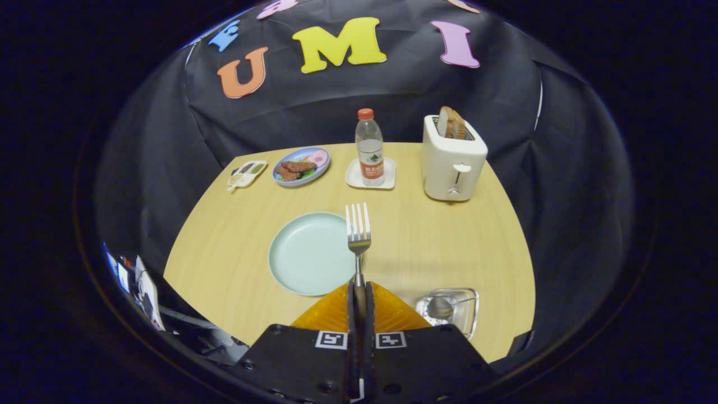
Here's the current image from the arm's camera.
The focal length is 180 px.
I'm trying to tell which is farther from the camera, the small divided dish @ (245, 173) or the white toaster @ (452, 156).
small divided dish
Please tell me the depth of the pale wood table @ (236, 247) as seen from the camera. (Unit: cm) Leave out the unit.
39.5
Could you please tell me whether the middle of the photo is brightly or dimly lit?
Brightly lit
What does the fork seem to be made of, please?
Shiny metal
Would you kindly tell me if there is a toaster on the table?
Yes, there is a white toaster on the table.
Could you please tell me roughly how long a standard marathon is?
About 42.2 kilometres
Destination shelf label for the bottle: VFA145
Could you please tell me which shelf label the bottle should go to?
The bottle should go to the shelf labelled VFA145.
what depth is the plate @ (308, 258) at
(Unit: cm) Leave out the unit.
36.2
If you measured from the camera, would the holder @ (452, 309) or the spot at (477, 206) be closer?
holder @ (452, 309)
